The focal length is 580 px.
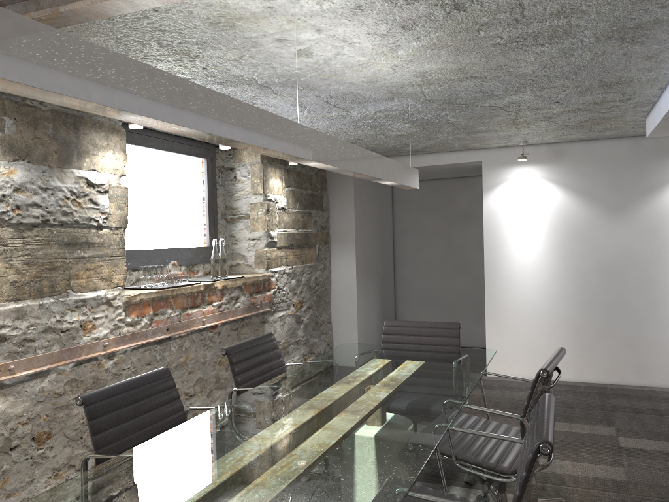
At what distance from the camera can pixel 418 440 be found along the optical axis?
1.85 meters

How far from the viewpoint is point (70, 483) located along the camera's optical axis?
1589 millimetres

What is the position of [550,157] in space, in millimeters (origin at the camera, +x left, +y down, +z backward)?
(-1945, -844, -5219)

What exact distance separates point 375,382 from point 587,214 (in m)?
3.38

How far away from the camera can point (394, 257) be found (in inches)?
284

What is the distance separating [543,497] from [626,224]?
290cm

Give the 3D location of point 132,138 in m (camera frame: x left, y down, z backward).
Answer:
(1.35, -0.75, -3.88)

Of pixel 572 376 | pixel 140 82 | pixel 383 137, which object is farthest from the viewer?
pixel 572 376

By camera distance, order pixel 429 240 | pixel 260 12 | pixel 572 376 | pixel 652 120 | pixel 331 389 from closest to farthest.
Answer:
pixel 260 12
pixel 331 389
pixel 652 120
pixel 572 376
pixel 429 240

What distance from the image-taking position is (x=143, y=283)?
156 inches

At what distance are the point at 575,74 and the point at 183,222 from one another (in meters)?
2.88

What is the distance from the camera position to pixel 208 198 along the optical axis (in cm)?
468

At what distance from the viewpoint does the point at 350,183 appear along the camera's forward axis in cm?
595

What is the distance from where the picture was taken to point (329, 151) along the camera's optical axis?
213 centimetres

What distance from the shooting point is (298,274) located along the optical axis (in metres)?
5.33

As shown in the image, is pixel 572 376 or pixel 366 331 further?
pixel 366 331

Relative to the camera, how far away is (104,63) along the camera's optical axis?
3.64 feet

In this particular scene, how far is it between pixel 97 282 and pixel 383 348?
1.63 metres

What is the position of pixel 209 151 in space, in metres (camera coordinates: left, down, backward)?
(1.01, -0.80, -4.70)

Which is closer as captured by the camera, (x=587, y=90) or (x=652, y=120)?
(x=587, y=90)

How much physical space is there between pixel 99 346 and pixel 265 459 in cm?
169

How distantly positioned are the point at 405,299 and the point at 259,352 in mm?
4321

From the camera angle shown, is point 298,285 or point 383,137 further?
point 298,285
